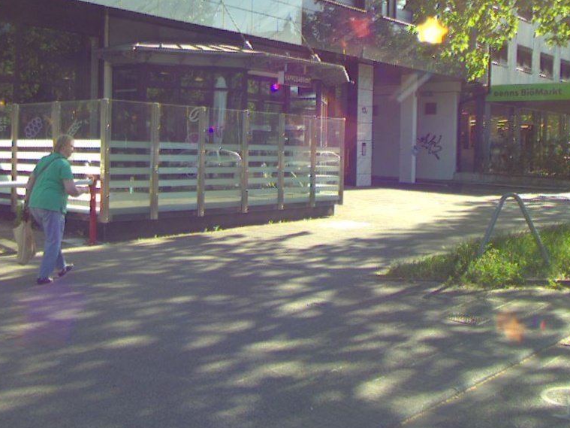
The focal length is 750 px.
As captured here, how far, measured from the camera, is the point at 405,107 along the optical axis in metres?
31.0

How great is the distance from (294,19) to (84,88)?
707cm

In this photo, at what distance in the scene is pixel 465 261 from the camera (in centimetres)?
972

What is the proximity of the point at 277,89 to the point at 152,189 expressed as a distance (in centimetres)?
1008

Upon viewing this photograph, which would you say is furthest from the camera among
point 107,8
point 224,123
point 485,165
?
point 485,165

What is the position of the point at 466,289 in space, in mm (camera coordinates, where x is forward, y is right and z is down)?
(8770, 1926, 771)

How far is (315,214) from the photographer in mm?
15935

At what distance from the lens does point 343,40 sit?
77.0ft

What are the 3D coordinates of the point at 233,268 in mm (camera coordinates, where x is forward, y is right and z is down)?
(9105, -631, 633)

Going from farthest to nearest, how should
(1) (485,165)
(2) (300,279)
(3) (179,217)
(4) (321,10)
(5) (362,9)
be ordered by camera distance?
(1) (485,165)
(5) (362,9)
(4) (321,10)
(3) (179,217)
(2) (300,279)

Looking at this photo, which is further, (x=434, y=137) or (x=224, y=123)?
(x=434, y=137)

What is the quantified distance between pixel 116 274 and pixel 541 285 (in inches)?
192

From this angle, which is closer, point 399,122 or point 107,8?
point 107,8

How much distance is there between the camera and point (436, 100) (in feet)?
113

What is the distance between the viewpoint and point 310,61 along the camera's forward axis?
19.9 meters

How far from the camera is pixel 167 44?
1629 centimetres

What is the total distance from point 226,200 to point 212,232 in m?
1.30

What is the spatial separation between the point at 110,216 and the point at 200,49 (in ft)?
22.8

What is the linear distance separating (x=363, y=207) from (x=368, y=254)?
23.1ft

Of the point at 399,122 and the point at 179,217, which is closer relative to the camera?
the point at 179,217

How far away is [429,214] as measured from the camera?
56.0 ft

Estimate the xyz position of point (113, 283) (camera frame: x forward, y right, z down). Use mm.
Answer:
(7758, -1800, 715)

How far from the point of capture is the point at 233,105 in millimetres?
18742
